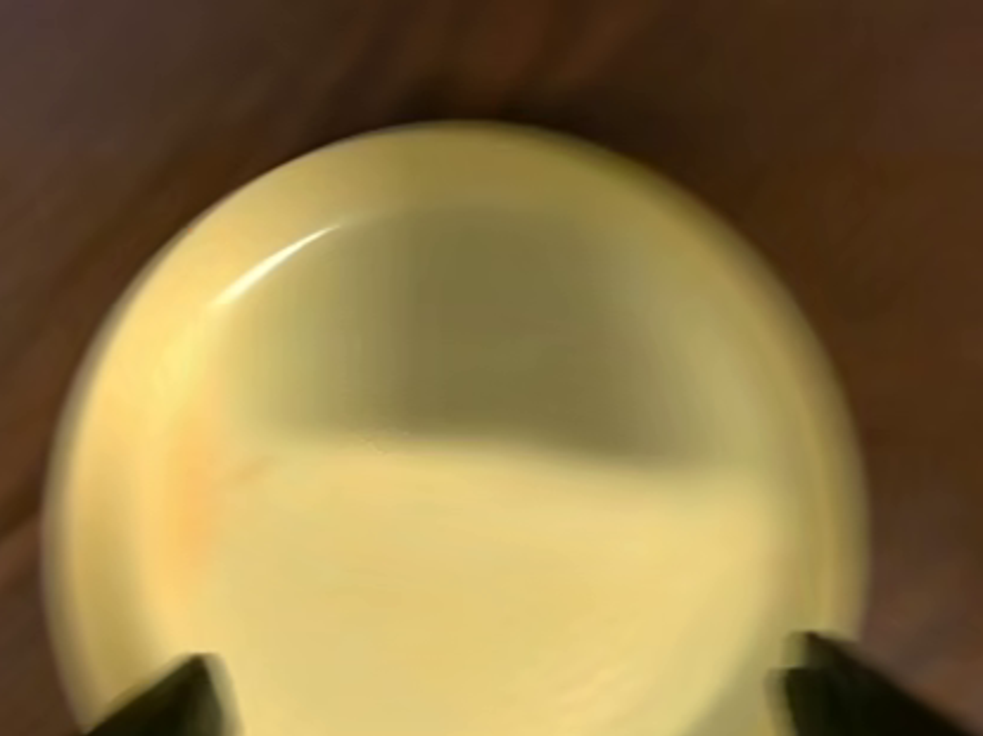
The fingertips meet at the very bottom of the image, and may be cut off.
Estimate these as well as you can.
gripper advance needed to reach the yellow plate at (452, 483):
9cm
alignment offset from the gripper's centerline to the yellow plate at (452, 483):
1cm left, 2cm down
